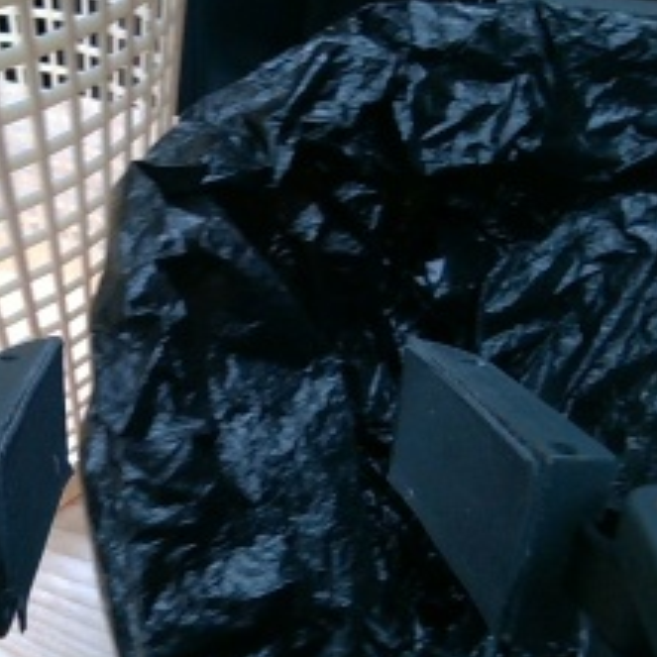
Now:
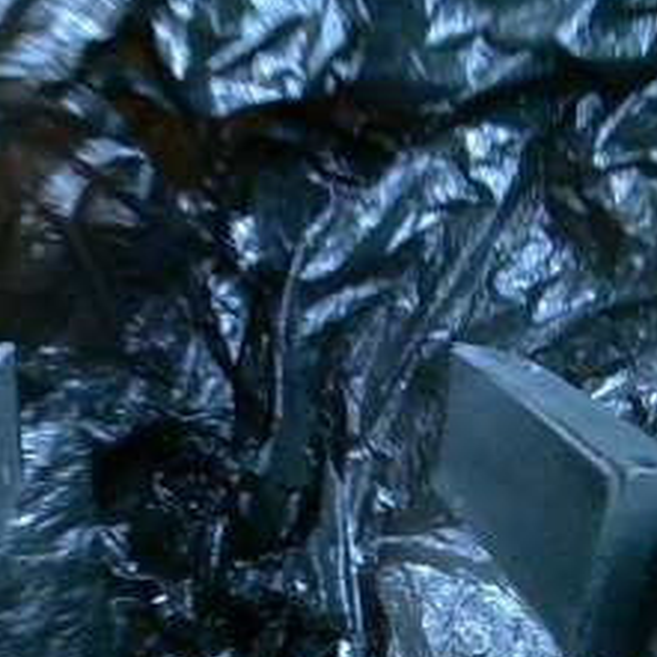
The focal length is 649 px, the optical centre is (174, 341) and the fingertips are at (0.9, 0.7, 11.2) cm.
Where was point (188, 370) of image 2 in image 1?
[373, 393]
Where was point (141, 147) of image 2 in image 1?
[373, 192]
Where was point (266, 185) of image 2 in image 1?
[446, 238]
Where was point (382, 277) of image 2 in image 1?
[546, 319]
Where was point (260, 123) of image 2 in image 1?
[437, 194]
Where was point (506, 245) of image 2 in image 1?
[656, 296]
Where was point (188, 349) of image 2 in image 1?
[375, 374]
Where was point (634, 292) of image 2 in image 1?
out of view
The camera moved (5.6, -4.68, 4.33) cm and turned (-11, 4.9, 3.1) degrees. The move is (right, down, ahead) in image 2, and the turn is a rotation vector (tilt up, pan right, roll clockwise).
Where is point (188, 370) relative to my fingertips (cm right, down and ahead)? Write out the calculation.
In image 1: (373, 393)
Lens distortion: small
With the camera's turn undone = (373, 393) rotated by (11, -4.9, -3.1) degrees = (313, 259)
Shift in x = 313 - 188 = 125 px
Pixels from centre = 313 - 174 = 139 px
Depth = (focal length * move right - pixels from centre * move ahead) / shift = (649 * 5.6 - 139 * 4.33) / 125 = (3634.4 - 601.87) / 125 = 3032.53 / 125 = 24.3 cm
Right of the camera = (x - centre x) * depth / focal length = (188 - 174) * 24.3 / 649 = 0.5 cm
Down from the camera = (y - centre y) * depth / focal length = (370 - 341) * 24.3 / 649 = 1.1 cm
Offset = (right, down, depth) - fingertips = (0.5, 1.1, 24.3) - (0.9, 0.7, 11.2) = (-0.4, 0.4, 13.1) cm
Between the fingers? no
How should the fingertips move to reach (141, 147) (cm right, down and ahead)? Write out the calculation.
In image 1: (373, 192)
Lens distortion: small
With the camera's turn undone = (373, 192) rotated by (11, -4.9, -3.1) degrees = (313, 48)
Shift in x = 313 - 141 = 172 px
Pixels from centre = 313 - 174 = 139 px
Depth = (focal length * move right - pixels from centre * move ahead) / shift = (649 * 5.6 - 139 * 4.33) / 172 = (3634.4 - 601.87) / 172 = 3032.53 / 172 = 17.6 cm
Right of the camera = (x - centre x) * depth / focal length = (141 - 174) * 17.6 / 649 = -0.9 cm
Down from the camera = (y - centre y) * depth / focal length = (147 - 341) * 17.6 / 649 = -5.3 cm
Offset = (right, down, depth) - fingertips = (-0.9, -5.3, 17.6) - (0.9, 0.7, 11.2) = (-1.8, -6.0, 6.4) cm
Between the fingers? no
